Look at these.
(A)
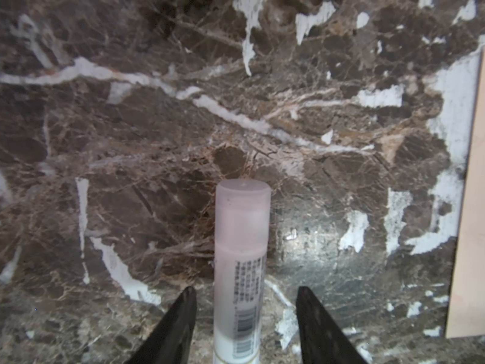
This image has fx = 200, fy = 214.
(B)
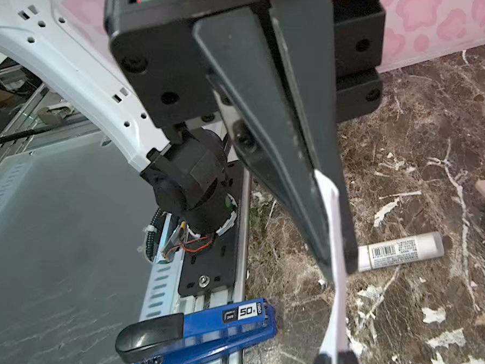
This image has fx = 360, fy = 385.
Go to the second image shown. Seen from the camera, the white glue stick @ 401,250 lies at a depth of 0.380 m.
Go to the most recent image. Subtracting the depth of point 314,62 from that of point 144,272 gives 0.437 m.
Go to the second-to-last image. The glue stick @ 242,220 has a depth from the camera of 0.084 m.
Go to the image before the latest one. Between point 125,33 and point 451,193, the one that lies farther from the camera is point 451,193.
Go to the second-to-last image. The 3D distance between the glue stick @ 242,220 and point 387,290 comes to 0.107 m.
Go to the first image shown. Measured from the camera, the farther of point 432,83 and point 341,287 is point 341,287.
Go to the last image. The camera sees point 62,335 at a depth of 0.533 m.
